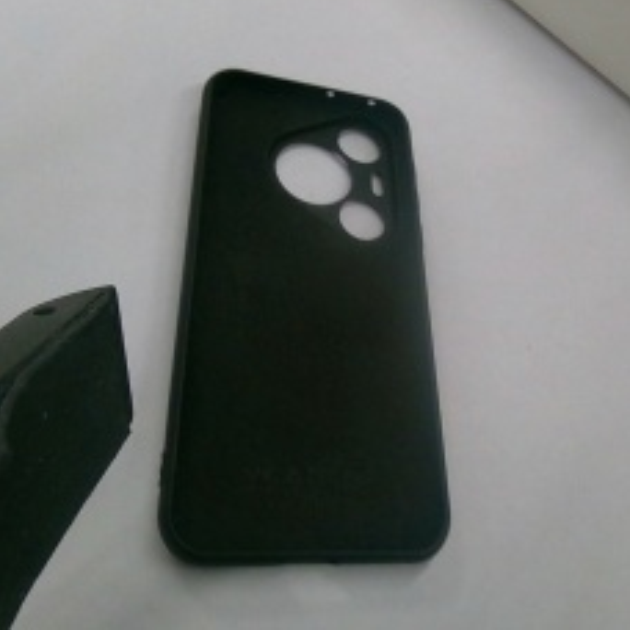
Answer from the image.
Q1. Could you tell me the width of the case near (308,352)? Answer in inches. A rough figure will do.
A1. 3 inches

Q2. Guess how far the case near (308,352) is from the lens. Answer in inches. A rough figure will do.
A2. 7 inches

